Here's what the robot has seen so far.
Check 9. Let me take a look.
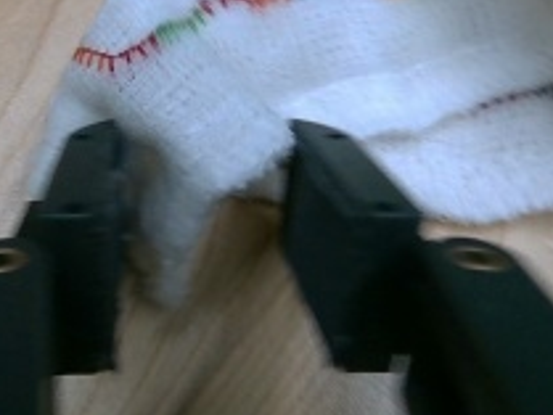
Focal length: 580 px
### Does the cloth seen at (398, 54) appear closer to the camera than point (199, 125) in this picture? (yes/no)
no

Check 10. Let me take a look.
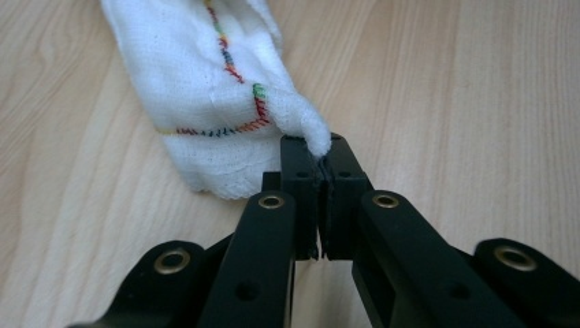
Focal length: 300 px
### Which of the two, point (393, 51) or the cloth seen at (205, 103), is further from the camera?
point (393, 51)

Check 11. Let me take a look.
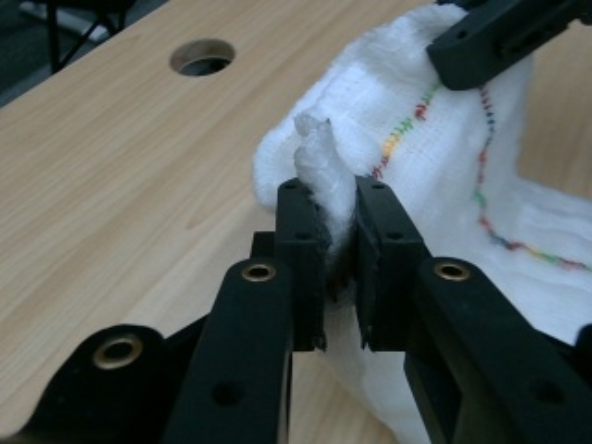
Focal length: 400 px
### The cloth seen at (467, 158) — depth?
14.6 centimeters

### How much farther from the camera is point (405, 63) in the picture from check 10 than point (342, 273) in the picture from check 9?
6.6 centimeters

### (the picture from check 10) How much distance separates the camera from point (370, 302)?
7.1 centimeters

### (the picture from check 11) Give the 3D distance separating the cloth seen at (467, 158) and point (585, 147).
13.8 centimeters

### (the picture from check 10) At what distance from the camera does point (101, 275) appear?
10.9 centimeters

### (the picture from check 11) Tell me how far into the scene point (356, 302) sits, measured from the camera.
9.4 centimeters

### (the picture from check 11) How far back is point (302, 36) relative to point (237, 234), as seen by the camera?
10.5 centimeters

